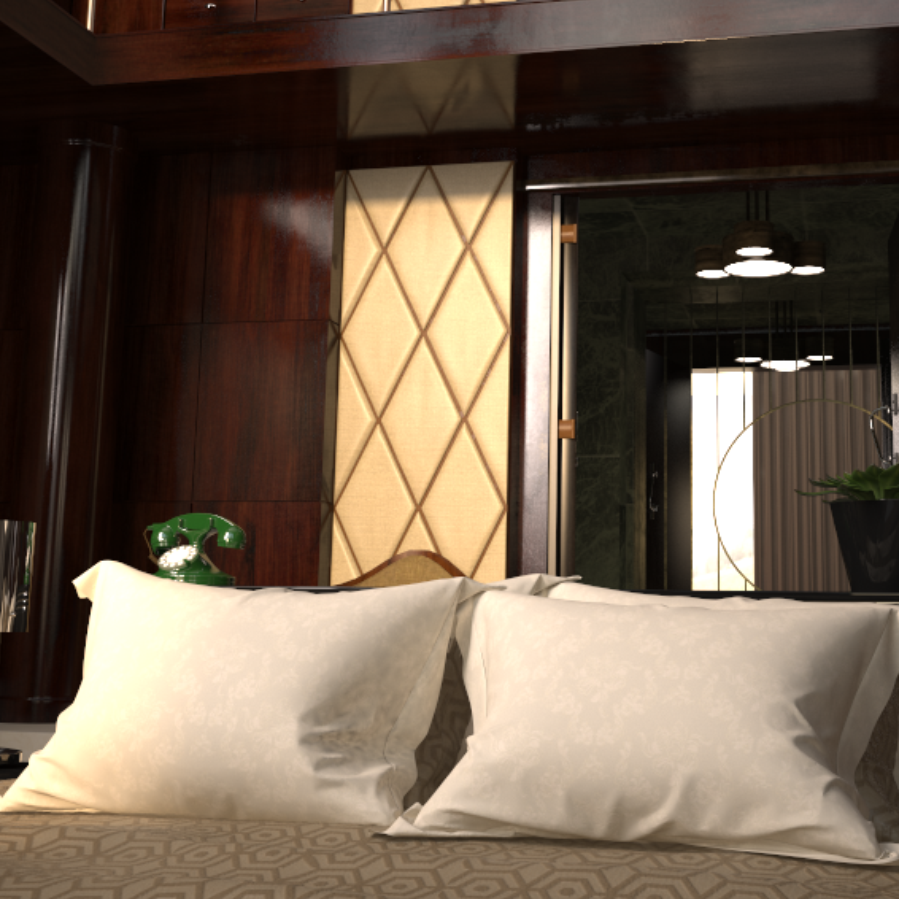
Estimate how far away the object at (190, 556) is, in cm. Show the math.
Opposite edges: (146, 541), (246, 541)
Real span ≈ 17.9 cm
Span in pixels = 246 - 146 = 100 px
Focal length ≈ 1410 px
Depth = focal length × real span / span in pixels = 1410 × 17.9 / 100 = 252.4 cm
